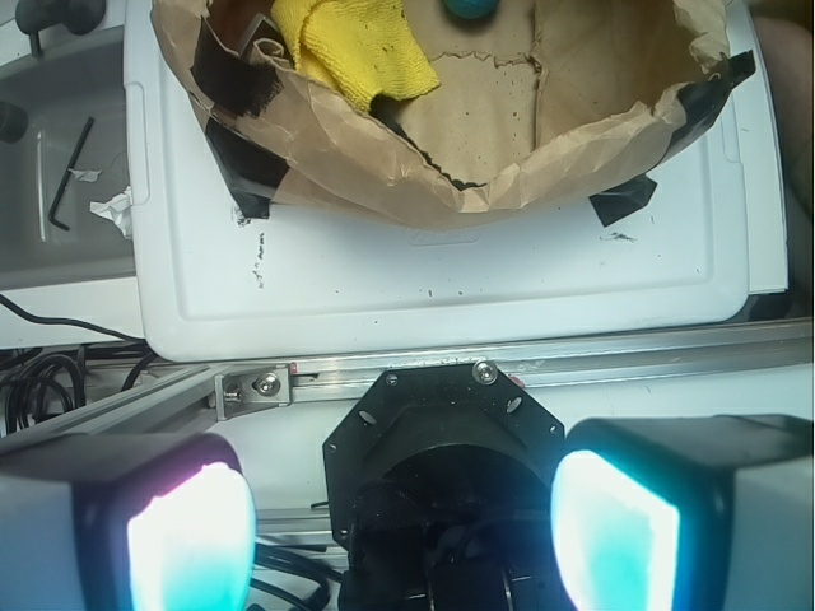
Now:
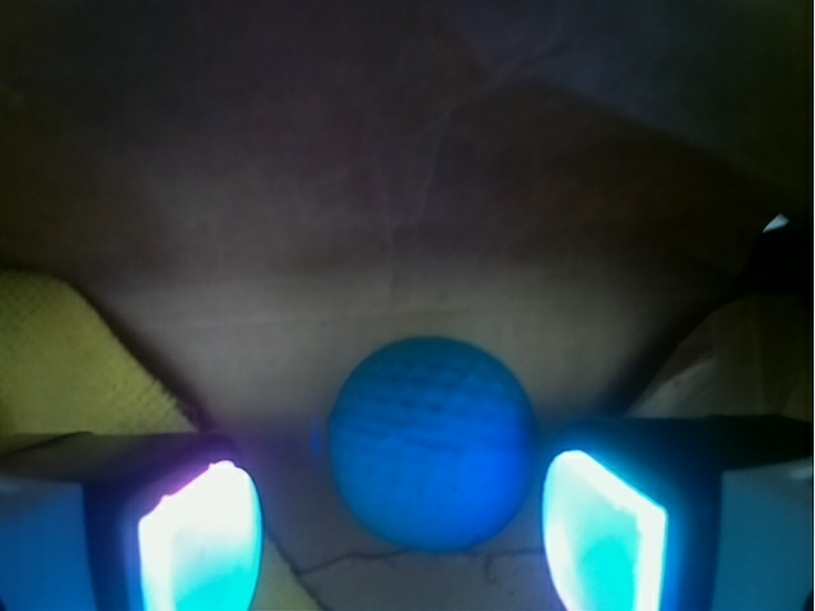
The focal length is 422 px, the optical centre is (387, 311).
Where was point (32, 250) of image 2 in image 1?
out of view
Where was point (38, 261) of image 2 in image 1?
out of view
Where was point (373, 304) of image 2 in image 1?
out of view
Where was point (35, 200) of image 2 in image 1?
out of view
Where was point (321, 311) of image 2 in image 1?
out of view
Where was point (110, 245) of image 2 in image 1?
out of view
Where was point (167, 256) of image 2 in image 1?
out of view
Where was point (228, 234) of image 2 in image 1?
out of view
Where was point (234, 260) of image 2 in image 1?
out of view
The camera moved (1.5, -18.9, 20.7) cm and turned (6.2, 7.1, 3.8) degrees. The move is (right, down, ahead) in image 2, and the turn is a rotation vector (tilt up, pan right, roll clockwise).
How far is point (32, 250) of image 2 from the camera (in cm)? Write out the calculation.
Same point in image 1: out of view, so can't triangulate
Depth ≈ 8.1 cm
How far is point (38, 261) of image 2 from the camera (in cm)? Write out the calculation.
Same point in image 1: out of view, so can't triangulate
Depth ≈ 8.4 cm
